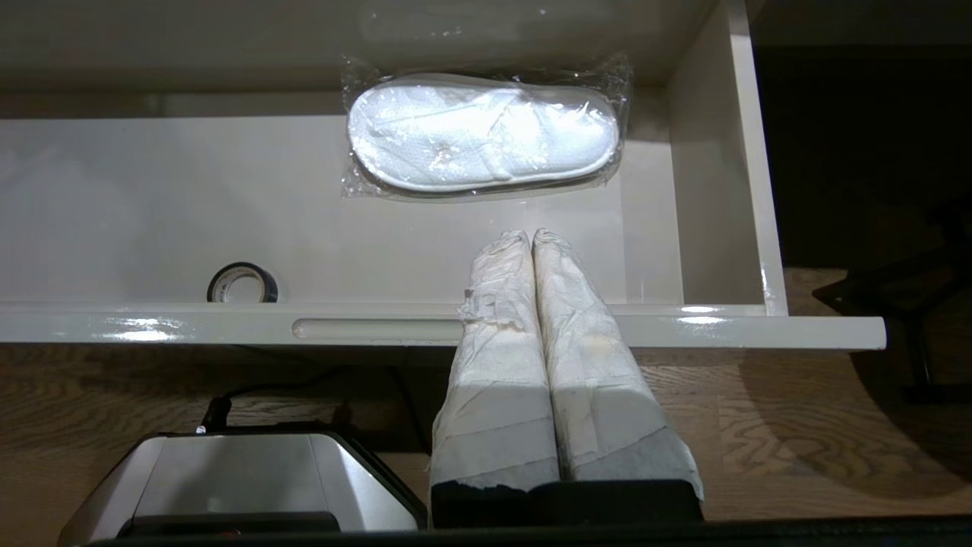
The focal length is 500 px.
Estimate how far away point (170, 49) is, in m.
0.478
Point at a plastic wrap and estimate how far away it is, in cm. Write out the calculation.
Pixel: (464, 134)
Endpoints: (348, 131), (626, 124)
Size in pixels = √((626 - 348)² + (131 - 124)²) = 278 px
True size ≈ 28.4 cm
Distance from the camera = focal length × true size / size in pixels = 500 × 28.4 / 278 = 51.1 cm
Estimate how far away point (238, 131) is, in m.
0.537
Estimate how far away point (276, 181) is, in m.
0.522
